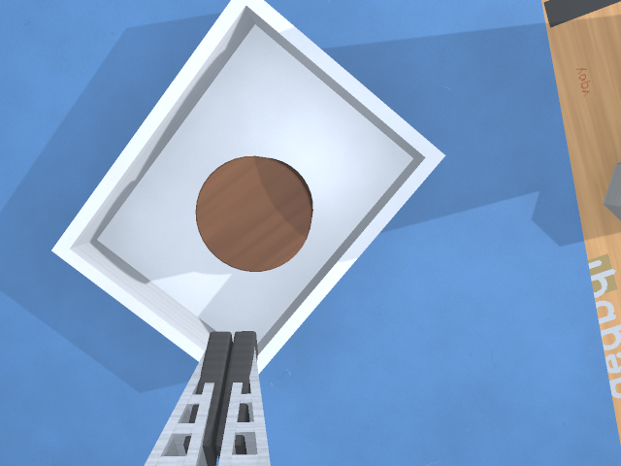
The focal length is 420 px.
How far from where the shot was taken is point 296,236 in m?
0.16

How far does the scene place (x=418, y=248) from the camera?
0.20 metres

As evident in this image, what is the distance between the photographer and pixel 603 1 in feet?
0.59

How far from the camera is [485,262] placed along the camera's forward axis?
198 mm

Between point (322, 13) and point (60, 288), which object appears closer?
point (322, 13)

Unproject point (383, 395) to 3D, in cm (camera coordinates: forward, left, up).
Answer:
(21.0, -3.7, -8.1)

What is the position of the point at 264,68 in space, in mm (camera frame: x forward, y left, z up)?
(183, 20, 72)

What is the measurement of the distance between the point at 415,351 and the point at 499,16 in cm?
15.6

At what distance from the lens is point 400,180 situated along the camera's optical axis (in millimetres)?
180

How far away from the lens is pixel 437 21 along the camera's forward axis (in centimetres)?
18.1

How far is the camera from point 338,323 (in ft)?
0.67

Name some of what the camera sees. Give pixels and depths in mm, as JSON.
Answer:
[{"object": "tray", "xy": [214, 123], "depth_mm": 188}, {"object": "cylinder", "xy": [254, 213], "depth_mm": 163}]

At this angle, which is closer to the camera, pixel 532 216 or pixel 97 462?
pixel 532 216

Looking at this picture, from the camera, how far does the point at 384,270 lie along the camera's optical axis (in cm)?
20.0

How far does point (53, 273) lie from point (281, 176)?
0.13 metres

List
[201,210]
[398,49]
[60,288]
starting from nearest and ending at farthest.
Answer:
[201,210]
[398,49]
[60,288]

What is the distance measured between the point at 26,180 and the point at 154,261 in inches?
2.79

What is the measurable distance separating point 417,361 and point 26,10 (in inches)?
9.49
